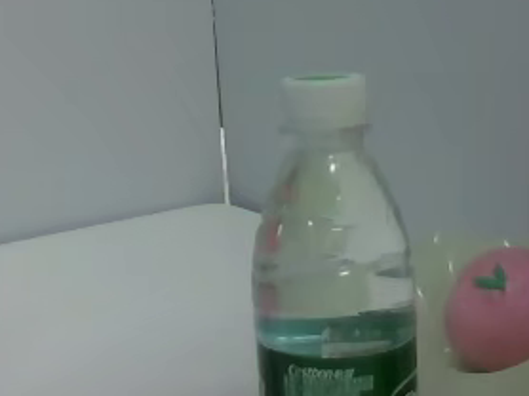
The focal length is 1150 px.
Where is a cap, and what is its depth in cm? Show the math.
Position in the image: (324, 99)
Edges: (287, 104), (367, 100)
Apparent span = sqrt((367 - 287)^2 + (104 - 100)^2) = 80 px
Actual span ≈ 2.8 cm
Distance from the camera = focal length * actual span / apparent span = 1150 * 2.8 / 80 = 40.2 cm
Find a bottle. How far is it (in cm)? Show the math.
Position in the image: (333, 275)
Edges: (257, 326), (413, 319)
Apparent span = sqrt((413 - 257)^2 + (326 - 319)^2) = 156 px
Actual span ≈ 5.6 cm
Distance from the camera = focal length * actual span / apparent span = 1150 * 5.6 / 156 = 41.3 cm
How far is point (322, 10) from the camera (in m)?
0.848
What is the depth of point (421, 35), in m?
0.759
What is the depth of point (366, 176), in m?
0.411
